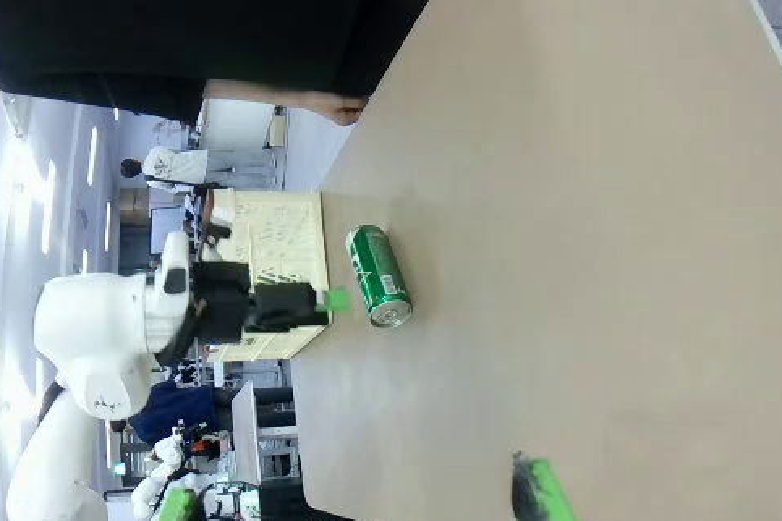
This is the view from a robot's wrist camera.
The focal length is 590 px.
(1) The can near (x=378, y=272) is how far from the camera?
Solution: 67.1 cm
(2) would the can near (x=378, y=272) be more than 2 cm across
Solution: Yes
(3) Compute the real length of the can near (x=378, y=272).
Solution: 13.0 cm
